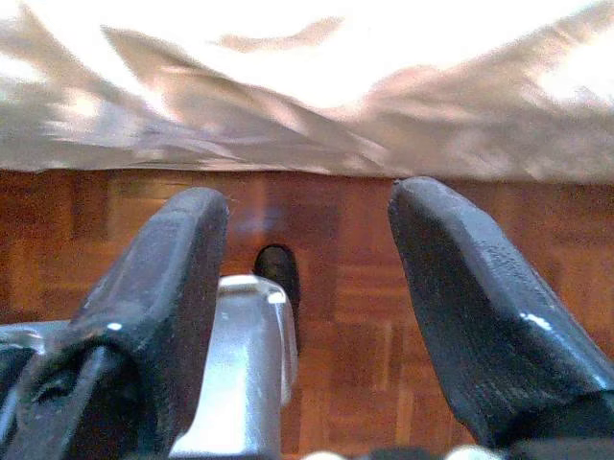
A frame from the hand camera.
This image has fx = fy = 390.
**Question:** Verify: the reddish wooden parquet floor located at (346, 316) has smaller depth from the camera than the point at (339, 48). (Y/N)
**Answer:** N

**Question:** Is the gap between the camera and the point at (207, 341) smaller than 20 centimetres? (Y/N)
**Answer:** Y

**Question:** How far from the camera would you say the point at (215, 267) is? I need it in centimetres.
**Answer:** approximately 8.8 centimetres

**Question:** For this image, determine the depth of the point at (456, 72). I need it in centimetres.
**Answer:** approximately 27.9 centimetres

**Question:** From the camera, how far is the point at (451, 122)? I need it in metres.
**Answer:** approximately 0.340 metres

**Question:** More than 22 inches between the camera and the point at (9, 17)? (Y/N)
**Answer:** N

